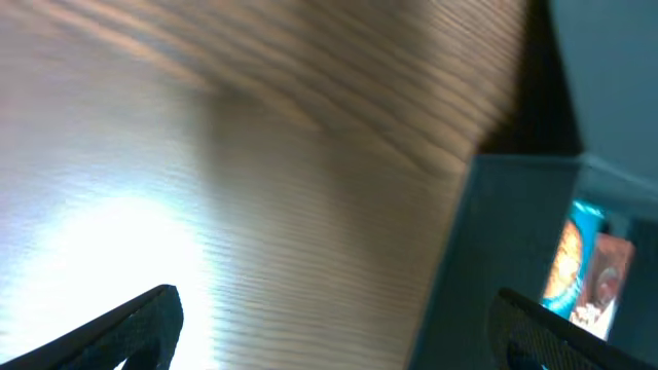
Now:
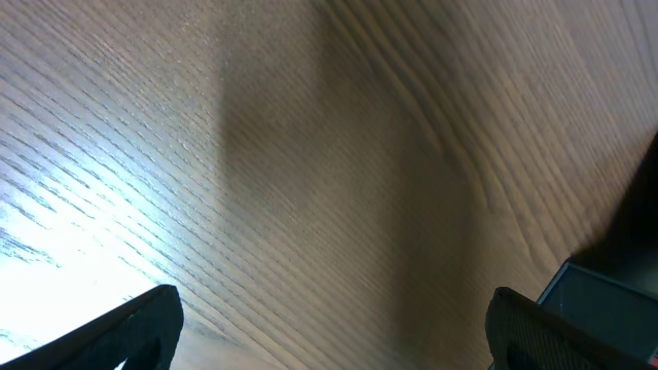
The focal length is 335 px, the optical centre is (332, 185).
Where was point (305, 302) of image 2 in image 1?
hidden
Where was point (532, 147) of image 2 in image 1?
[351, 38]
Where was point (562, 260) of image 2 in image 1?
[465, 155]
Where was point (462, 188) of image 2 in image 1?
[274, 125]
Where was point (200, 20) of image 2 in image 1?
out of view
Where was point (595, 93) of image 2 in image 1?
out of view
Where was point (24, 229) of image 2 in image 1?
out of view
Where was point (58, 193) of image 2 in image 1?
out of view
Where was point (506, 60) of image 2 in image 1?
out of view
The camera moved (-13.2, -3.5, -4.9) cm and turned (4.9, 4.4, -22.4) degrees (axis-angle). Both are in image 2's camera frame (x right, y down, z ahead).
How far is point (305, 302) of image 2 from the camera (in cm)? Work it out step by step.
Match in image 1: hidden, so can't triangulate
Depth ≈ 22.0 cm
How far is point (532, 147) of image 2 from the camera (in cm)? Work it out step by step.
Match in image 1: (351, 38)
Lens distortion: small
With the camera's turn undone = (351, 38) rotated by (-4.9, -4.4, 22.4) degrees = (373, 84)
Disparity in x = 373 − 532 = -159 px
Pixels from centre = 373 − 332 = 41 px
Depth = (focal length × move right − pixels from centre × move ahead) ÷ disparity = (335 × (-13.2) − 41 × (-4.9)) ÷ (-159) = (-4422 − (-200.9)) ÷ (-159) = -4221.1 ÷ (-159) = 26.5 cm
